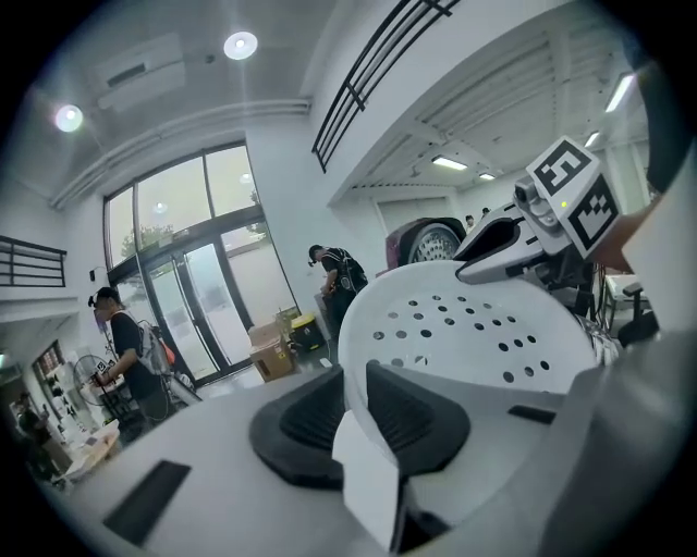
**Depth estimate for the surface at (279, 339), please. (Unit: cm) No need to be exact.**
219 centimeters

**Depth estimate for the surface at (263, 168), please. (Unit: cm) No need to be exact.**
254 centimeters

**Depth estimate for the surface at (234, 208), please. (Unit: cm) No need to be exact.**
254 centimeters

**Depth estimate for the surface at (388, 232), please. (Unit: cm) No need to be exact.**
373 centimeters

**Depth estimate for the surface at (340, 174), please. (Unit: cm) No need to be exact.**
236 centimeters

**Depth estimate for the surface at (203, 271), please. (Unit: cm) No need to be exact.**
234 centimeters

